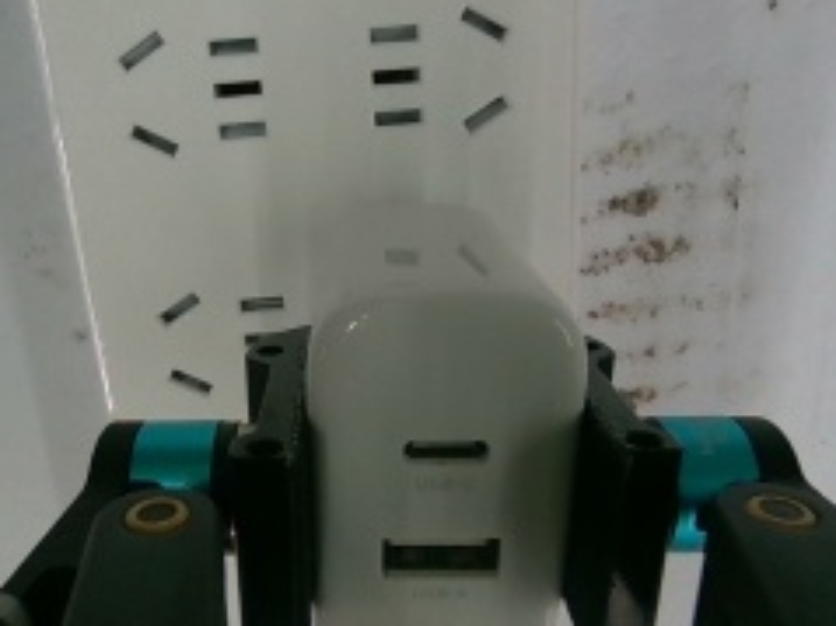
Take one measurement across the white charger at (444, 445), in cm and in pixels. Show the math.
True span ~ 2.9 cm
Endpoints: (316, 445), (575, 445)
Apparent span = 575 - 316 = 259 px
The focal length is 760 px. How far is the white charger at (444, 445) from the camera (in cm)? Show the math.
Distance = focal length * true span / apparent span = 760 * 2.9 / 259 = 8.5 cm
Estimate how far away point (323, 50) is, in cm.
11.9
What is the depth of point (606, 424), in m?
0.082
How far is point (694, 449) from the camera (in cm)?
8.4
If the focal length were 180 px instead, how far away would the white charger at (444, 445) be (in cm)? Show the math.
Distance = focal length * true span / apparent span = 180 * 2.9 / 259 = 2.0 cm
